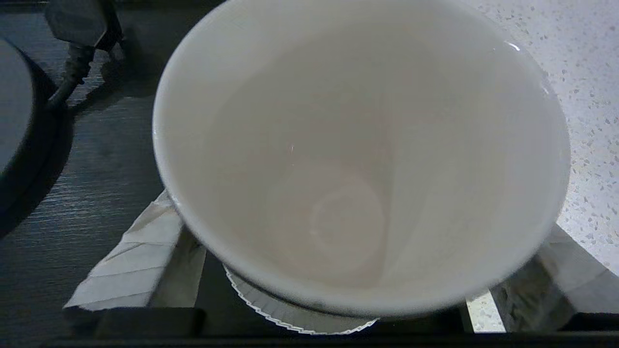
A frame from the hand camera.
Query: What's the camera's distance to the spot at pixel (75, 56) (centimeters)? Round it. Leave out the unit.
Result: 18
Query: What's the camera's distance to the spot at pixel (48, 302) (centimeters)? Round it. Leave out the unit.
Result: 15
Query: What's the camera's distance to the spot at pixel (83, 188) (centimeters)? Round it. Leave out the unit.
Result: 17
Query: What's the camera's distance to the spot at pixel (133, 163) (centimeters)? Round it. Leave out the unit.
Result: 18
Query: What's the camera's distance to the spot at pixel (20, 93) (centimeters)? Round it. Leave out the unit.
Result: 17
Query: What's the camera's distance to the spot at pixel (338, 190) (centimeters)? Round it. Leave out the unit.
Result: 13
